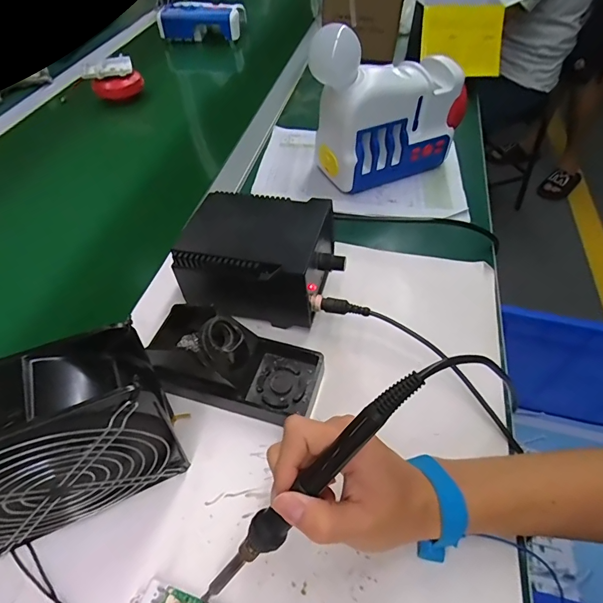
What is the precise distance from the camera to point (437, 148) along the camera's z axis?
22.21 inches

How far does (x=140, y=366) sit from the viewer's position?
28.4 centimetres

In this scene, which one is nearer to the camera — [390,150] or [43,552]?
[43,552]

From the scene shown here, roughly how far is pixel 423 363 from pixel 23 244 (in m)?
0.661

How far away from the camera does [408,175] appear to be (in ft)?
1.914

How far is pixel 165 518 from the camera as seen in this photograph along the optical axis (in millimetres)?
314

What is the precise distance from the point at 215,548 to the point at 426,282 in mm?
357

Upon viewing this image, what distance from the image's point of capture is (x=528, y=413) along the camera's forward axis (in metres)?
0.800

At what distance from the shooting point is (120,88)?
72.3cm

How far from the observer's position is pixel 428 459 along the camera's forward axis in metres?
0.302

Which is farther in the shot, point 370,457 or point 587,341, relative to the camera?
point 587,341

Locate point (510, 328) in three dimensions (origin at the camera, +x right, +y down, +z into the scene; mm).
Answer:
(351, 46, 673)

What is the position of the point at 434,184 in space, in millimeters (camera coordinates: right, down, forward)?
(192, -168, 580)

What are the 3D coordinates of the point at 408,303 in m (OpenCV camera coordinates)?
(0.136, 0.003, 0.512)

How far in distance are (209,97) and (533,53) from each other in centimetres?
87.0

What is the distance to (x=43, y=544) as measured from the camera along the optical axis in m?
0.299

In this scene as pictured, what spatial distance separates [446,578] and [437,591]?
0.036ft

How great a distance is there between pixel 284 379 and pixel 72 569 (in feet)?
0.693

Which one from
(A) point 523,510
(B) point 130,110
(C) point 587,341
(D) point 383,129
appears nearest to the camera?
(A) point 523,510

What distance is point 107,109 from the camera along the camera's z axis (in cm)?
72.7

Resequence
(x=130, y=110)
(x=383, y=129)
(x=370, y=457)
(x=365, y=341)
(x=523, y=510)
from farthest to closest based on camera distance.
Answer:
(x=130, y=110), (x=383, y=129), (x=365, y=341), (x=523, y=510), (x=370, y=457)

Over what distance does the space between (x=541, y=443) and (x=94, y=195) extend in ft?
3.115

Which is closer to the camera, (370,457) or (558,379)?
(370,457)
